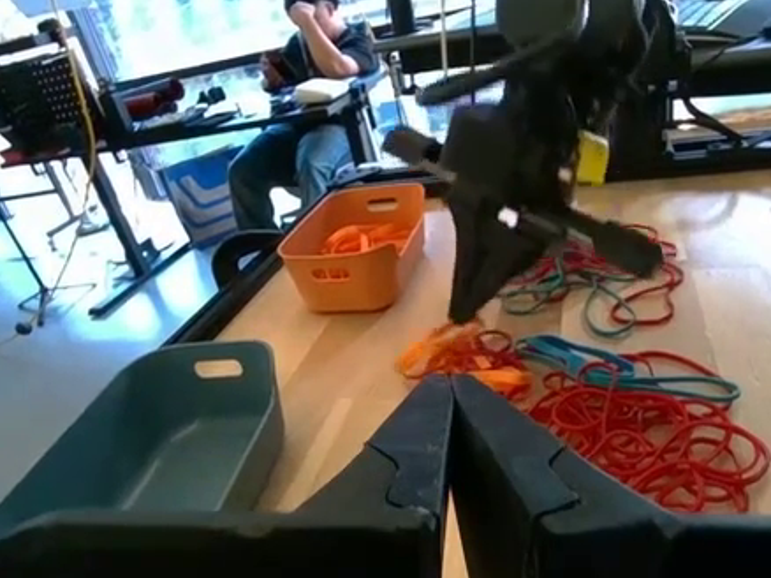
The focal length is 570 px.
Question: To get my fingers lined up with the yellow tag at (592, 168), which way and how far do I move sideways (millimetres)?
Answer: 101 mm right

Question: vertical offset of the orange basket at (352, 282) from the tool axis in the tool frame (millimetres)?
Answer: 91 mm down

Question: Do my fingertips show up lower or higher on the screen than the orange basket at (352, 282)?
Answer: lower

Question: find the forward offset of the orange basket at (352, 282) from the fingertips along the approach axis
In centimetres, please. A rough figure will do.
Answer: approximately 34 cm

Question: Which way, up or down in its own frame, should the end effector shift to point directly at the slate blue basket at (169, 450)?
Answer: down

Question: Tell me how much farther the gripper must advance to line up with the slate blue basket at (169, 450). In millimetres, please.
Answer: approximately 212 mm

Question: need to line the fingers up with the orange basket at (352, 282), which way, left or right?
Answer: left

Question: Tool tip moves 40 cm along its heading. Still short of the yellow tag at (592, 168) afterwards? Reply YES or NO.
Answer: NO

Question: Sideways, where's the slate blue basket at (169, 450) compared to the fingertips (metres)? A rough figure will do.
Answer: 0.16 m left

